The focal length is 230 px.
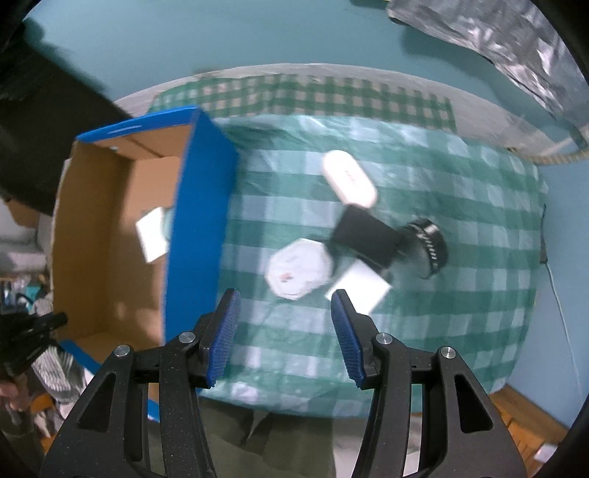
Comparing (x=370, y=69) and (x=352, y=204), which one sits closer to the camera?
(x=352, y=204)

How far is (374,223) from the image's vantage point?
202 millimetres

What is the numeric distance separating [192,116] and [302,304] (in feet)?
0.74

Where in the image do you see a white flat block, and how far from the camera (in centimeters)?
[359,290], 21.3 centimeters

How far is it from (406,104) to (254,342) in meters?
0.77

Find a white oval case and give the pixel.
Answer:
(350, 180)

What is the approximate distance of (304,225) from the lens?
253mm

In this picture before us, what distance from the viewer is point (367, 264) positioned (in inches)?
8.42

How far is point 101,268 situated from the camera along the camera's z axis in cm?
28.1

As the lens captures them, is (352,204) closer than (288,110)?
Yes

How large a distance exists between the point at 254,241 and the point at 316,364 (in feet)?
0.54

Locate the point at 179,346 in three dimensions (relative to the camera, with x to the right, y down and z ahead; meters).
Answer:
(-0.038, 0.039, 0.069)

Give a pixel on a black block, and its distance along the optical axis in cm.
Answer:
(364, 235), 20.3 cm

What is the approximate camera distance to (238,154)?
26.7 centimetres

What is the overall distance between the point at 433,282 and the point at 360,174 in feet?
0.50

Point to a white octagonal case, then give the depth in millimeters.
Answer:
(298, 268), 230 millimeters

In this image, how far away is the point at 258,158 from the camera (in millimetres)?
267

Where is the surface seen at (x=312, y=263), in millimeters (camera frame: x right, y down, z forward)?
(28, 26, 228)

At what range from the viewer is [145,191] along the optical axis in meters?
0.29

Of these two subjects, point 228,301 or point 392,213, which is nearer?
point 228,301

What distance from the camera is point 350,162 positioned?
0.738ft

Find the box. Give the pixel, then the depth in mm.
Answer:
(191,228), 185 mm
